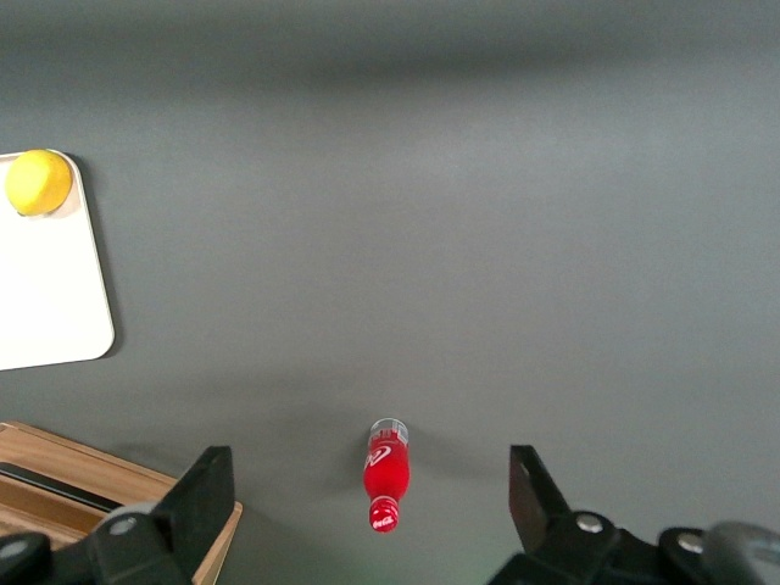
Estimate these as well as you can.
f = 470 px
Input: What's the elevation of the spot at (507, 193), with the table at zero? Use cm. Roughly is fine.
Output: 0 centimeters
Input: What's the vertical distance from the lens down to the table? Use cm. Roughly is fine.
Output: 61 centimeters
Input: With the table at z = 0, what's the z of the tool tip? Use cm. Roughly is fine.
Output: 46 centimeters
